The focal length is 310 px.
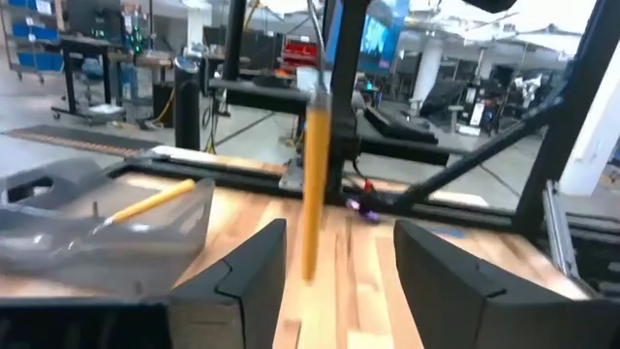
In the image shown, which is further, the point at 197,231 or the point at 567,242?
the point at 567,242

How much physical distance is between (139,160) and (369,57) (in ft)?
2.800

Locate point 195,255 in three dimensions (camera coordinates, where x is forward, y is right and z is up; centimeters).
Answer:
(36.1, -13.6, -9.0)

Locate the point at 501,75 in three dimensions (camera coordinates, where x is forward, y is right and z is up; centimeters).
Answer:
(472.5, 286.4, 155.1)

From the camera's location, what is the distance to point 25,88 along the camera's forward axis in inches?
185.09

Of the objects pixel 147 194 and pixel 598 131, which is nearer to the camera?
pixel 147 194

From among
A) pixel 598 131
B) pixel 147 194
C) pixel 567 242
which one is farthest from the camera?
pixel 598 131

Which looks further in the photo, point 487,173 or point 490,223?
point 487,173

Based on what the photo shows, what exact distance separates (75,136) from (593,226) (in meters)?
4.051

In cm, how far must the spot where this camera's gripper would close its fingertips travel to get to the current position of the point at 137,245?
24.5

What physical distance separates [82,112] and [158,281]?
4.375 metres

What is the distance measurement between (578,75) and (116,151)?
342.0 centimetres

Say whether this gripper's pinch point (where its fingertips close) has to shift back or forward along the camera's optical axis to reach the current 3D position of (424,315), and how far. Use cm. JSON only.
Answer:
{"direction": "back", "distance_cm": 2.7}

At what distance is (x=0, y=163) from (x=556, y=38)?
6788 millimetres

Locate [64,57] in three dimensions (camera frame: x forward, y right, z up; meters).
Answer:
(3.417, -2.735, 1.316)

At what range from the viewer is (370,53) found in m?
1.120

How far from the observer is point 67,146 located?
9.787 feet

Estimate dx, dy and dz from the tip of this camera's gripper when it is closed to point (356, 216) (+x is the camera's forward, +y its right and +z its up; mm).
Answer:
(425, 65, -48)

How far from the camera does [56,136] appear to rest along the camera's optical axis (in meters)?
3.172

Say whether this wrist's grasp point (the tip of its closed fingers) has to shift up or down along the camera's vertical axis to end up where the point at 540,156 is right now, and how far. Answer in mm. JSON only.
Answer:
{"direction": "up", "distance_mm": 53}

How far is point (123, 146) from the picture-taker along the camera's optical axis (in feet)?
10.427

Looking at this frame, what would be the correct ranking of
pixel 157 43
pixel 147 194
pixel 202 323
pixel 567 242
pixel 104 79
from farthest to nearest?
pixel 157 43 > pixel 104 79 > pixel 567 242 > pixel 147 194 > pixel 202 323

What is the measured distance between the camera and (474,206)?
603 millimetres

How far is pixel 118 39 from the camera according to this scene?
363.2 centimetres

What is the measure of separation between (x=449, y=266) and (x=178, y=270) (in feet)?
1.030

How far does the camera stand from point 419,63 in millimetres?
4476

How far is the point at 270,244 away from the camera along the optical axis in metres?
0.084
